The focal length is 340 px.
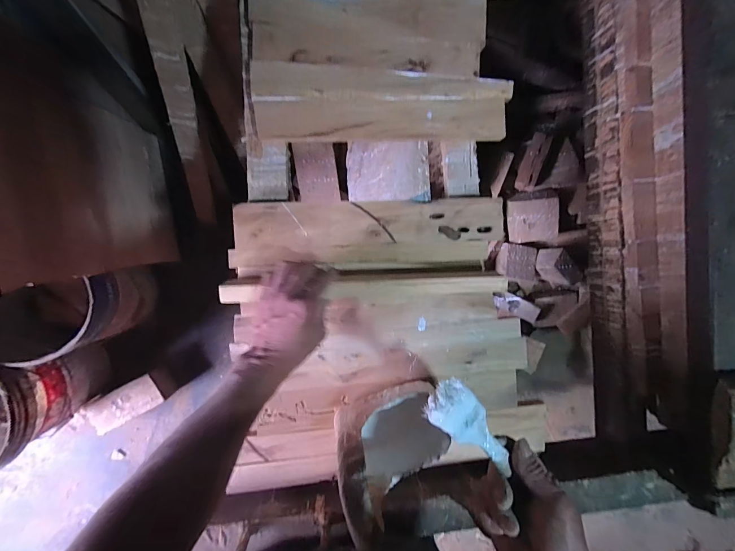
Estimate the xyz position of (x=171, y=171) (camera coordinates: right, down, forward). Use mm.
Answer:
(-654, -346, 1135)

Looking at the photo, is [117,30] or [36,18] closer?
[36,18]

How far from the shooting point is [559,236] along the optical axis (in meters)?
1.174

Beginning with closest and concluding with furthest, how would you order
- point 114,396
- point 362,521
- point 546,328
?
point 362,521, point 114,396, point 546,328

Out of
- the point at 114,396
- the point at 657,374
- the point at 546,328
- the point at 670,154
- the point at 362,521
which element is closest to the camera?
the point at 362,521

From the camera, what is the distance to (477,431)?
0.335 meters

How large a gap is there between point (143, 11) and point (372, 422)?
0.807 meters

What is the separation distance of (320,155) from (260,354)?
0.792m

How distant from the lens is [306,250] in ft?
1.679

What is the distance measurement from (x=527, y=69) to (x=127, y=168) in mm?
1212

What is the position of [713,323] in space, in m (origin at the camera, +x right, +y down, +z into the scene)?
(0.485, 0.068, 0.475)

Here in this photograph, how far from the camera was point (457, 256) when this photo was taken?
53.4 cm

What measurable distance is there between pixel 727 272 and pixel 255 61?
0.728 m

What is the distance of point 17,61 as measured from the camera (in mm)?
693

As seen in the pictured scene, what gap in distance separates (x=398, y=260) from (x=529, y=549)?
365mm

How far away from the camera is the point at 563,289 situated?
129.7cm

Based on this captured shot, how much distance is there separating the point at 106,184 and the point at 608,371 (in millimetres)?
1229

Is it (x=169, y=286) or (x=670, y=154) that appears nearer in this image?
(x=670, y=154)

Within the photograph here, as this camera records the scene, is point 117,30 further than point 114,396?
No

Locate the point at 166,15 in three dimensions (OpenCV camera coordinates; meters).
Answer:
(-0.362, -0.469, 0.613)

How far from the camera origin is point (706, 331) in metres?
0.486

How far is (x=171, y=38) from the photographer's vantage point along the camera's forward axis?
2.124ft

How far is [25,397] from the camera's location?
83.3 cm
